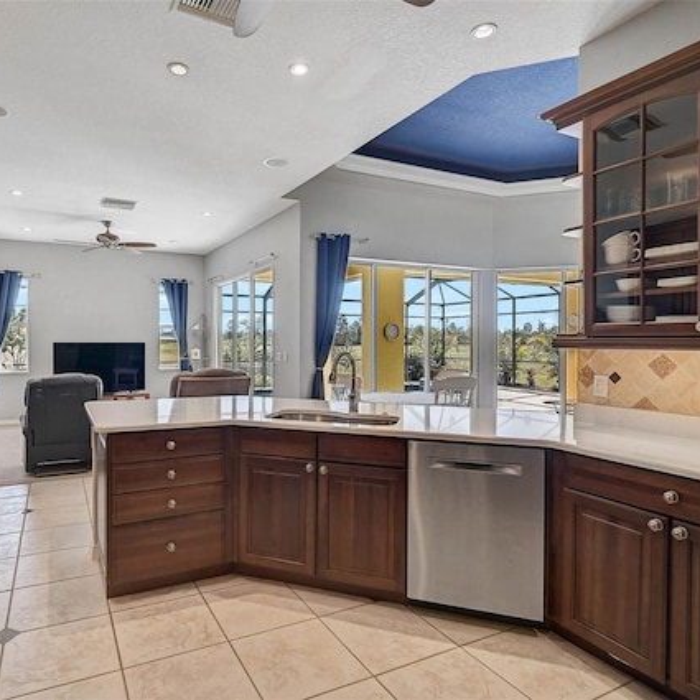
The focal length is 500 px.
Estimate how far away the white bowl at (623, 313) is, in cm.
229.1
